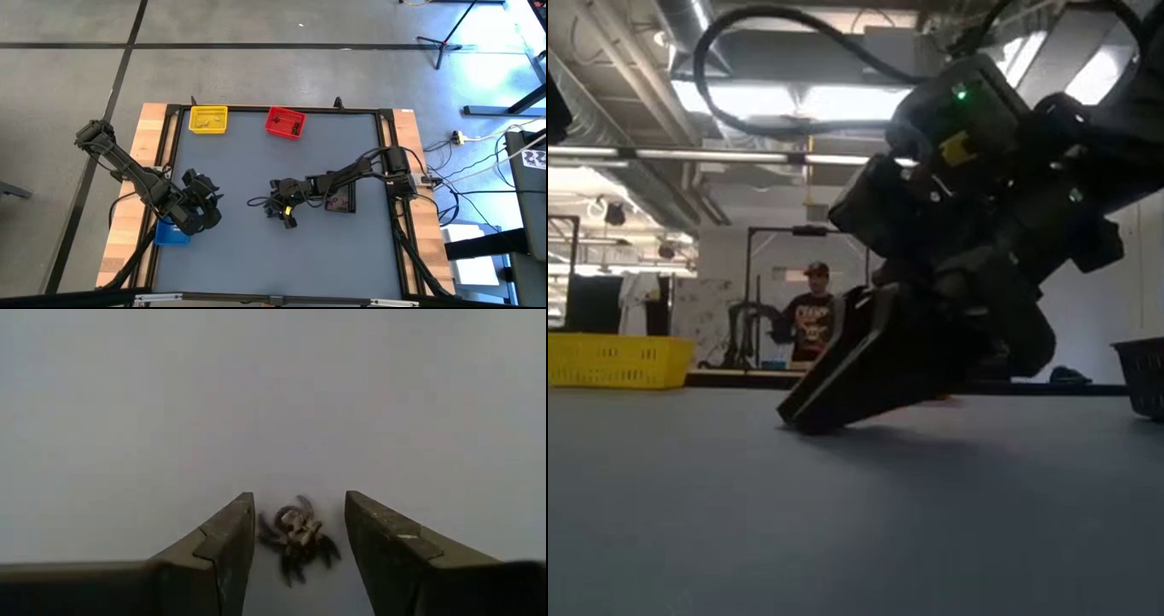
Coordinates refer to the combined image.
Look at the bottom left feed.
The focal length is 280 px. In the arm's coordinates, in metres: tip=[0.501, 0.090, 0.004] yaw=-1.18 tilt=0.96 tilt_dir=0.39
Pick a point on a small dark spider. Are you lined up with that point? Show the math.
Small dark spider: pixel (296, 538)
Going straight down, the gripper lands at: (299, 511)
Error right in the image ≈ -0.002 m
Error up in the image ≈ -0.011 m
Image right, in the arm's axes = (cos(yaw), sin(yaw)) = (cos(-1.18), sin(-1.18)) = (0.381, -0.925)
Image up, in the arm's axes = (-sin(yaw), cos(yaw)) = (0.925, 0.381)
Move = error right · image right + error up · image up = -0.002 · (0.381, -0.925) + (-0.011) · (0.925, 0.381) = (-0.011, -0.002) m
Target = tip + move = (0.501, 0.090) + (-0.011, -0.002) = (0.490, 0.088) m
Length of the move = √((-0.011)² + (-0.002)²) = 0.011 m
Lined up (within 0.02 m)? 0.011 < 0.02, so yes
